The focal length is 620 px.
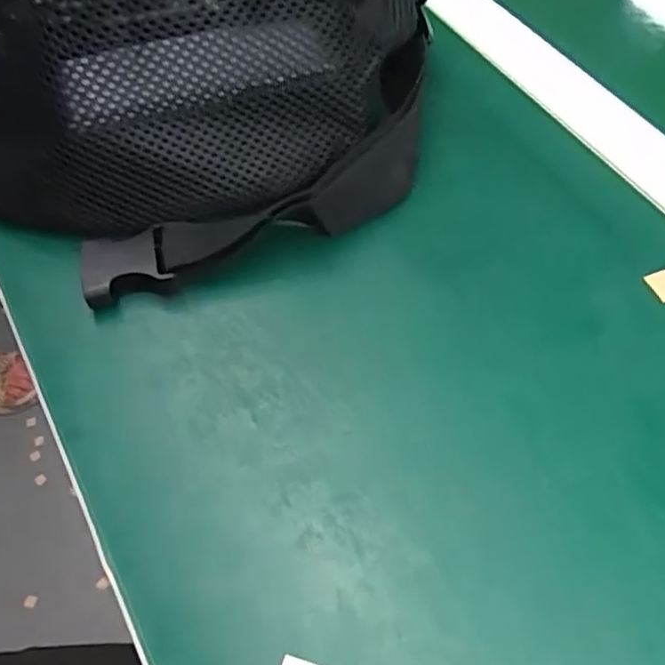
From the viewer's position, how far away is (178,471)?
24.1 centimetres

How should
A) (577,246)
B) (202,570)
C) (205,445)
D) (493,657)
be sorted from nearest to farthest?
(493,657) → (202,570) → (205,445) → (577,246)

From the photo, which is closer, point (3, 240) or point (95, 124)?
point (95, 124)

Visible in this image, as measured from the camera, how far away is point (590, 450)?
23.9 cm

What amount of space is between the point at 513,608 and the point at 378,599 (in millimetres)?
47

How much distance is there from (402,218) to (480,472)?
0.140m

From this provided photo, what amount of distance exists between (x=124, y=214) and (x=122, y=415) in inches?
3.95

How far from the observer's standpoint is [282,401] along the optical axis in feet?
0.847

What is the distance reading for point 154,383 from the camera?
26.2 centimetres

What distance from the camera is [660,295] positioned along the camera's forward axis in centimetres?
28.6

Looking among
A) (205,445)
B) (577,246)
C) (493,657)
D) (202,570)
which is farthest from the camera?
(577,246)

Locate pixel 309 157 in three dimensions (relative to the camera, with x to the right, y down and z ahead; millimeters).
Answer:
(-11, -84, 311)

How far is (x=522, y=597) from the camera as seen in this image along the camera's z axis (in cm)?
21.0

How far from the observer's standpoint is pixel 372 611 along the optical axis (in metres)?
0.211

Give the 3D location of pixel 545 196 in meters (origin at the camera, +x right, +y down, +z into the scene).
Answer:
(0.109, -0.069, 0.322)

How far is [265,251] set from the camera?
0.294 metres

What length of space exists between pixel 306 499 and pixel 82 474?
0.088 metres

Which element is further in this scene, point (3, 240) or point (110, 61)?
point (3, 240)

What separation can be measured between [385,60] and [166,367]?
0.179 metres

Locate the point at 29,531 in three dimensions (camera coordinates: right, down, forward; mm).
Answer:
(-449, 296, 914)

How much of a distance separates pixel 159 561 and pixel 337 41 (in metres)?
0.236

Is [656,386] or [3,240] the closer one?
[656,386]

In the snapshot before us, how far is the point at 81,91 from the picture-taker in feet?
0.884
